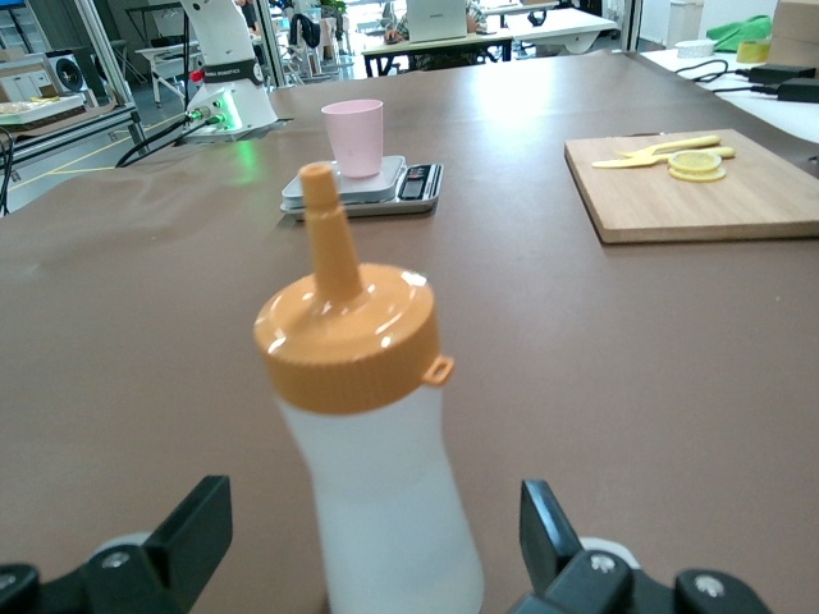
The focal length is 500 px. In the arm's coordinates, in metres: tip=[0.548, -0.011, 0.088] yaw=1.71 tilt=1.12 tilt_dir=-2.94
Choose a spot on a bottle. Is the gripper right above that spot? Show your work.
Bottle: at (376, 512)
Spot straight below the gripper: (380, 489)
Error right in the image ≈ -0.002 m
Error up in the image ≈ -0.006 m
Image right, in the arm's axes = (cos(yaw), sin(yaw)) = (cos(1.71), sin(1.71)) = (-0.139, 0.990)
Image up, in the arm's axes = (-sin(yaw), cos(yaw)) = (-0.990, -0.139)
Move = error right * image right + error up * image up = -0.002 * (-0.139, 0.990) + (-0.006) * (-0.990, -0.139) = (0.006, -0.001) m
New position = tip + move = (0.548, -0.011) + (0.006, -0.001) = (0.554, -0.012) m
Distance to move = sqrt(0.006^2 + (-0.001)^2) = 0.006 m
Lined up (within 0.02 m)? 0.006 < 0.02, so yes
